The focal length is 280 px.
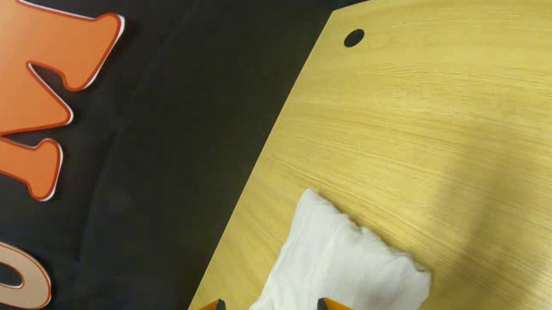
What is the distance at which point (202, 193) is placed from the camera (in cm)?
53.9

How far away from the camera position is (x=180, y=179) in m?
0.502

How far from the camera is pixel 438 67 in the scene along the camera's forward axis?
30.7 centimetres

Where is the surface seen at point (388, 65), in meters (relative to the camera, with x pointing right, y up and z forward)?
(0.175, 0.163, 0.388)

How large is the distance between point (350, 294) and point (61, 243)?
0.508 meters

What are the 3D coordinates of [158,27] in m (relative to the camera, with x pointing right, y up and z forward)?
(-0.193, 0.254, 0.395)

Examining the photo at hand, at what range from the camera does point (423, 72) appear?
1.071 feet

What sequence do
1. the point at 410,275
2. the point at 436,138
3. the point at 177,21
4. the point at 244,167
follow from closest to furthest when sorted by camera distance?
1. the point at 410,275
2. the point at 436,138
3. the point at 177,21
4. the point at 244,167

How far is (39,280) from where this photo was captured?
1.169ft

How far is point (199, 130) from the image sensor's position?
49.8cm

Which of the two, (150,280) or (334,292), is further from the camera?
(150,280)

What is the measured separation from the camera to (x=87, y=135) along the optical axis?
379 mm

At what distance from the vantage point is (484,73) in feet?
0.810

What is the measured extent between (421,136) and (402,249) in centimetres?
15.1

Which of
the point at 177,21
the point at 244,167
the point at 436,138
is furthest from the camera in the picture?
the point at 244,167

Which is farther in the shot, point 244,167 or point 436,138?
point 244,167

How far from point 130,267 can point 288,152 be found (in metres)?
0.431

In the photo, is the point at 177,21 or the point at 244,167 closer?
the point at 177,21

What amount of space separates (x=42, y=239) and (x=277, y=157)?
1.656ft

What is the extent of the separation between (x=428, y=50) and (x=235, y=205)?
50.7cm

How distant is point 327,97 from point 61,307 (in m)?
0.783

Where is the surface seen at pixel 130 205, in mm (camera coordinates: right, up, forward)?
(-272, -100, 454)

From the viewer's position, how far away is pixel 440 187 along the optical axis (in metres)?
0.255
